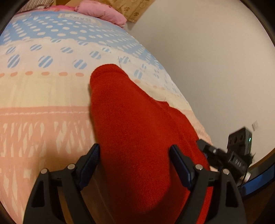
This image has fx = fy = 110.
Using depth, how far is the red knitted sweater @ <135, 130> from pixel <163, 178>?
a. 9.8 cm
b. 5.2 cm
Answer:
b
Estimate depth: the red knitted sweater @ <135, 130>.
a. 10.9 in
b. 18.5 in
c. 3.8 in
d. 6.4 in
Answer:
c
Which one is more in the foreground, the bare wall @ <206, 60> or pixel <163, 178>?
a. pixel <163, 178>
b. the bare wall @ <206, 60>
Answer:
a
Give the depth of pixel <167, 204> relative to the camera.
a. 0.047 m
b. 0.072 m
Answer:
b
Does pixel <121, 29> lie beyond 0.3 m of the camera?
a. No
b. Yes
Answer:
b
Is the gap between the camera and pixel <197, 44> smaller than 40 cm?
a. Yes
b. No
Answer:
b
